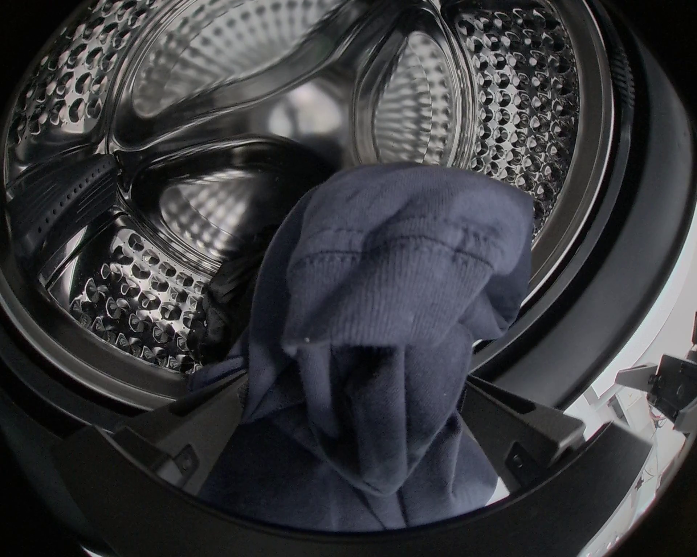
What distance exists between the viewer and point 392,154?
21.3 cm

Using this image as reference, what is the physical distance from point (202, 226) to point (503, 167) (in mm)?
418

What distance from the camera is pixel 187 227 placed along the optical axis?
207 mm

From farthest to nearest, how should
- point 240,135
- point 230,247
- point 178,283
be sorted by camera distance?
point 230,247 > point 178,283 > point 240,135

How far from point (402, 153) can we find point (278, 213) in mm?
181

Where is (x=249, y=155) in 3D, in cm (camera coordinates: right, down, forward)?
(-10.8, -13.4, 16.7)

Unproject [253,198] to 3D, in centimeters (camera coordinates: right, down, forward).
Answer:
(-11.8, -9.9, 20.8)

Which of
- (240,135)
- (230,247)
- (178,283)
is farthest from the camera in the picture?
(230,247)

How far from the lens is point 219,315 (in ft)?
0.53

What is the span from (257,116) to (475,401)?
289 mm

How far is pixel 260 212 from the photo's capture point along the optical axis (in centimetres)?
22.3

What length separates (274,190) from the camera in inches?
8.09

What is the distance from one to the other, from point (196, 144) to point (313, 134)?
13.0cm

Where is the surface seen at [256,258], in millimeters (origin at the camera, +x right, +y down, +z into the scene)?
(-102, -22, 196)

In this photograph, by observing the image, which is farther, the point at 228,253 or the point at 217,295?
the point at 228,253

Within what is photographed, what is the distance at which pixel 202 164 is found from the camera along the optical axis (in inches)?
6.20

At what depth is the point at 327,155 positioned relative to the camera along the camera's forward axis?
0.19 m

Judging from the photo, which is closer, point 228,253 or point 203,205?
point 203,205

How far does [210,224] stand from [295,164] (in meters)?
0.14

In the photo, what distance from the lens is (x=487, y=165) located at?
0.672ft

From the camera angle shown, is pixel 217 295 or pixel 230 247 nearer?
pixel 217 295

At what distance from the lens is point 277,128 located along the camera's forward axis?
6.18 inches
